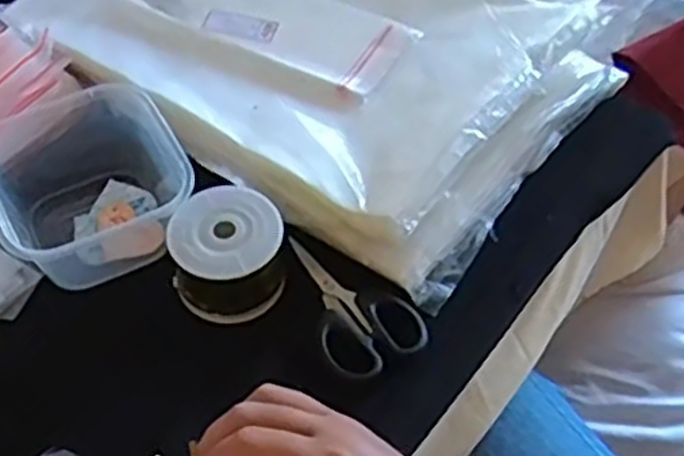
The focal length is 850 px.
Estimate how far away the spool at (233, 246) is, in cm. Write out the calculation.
Opposite edges: (226, 185), (226, 324)
Real span ~ 8.4 cm
Apparent span = 324 - 185 = 139 px
Depth = focal length * real span / apparent span = 850 * 8.4 / 139 = 51.4 cm
